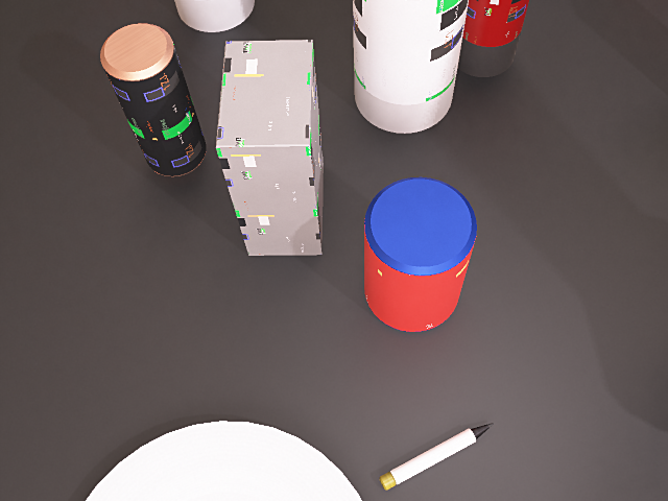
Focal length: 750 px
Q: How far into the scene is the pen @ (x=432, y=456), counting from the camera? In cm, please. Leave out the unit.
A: 52.4
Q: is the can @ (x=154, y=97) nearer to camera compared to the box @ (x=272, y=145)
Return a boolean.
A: False
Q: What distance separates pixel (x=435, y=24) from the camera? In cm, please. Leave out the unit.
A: 54.6
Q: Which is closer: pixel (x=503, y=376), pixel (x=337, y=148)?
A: pixel (x=503, y=376)
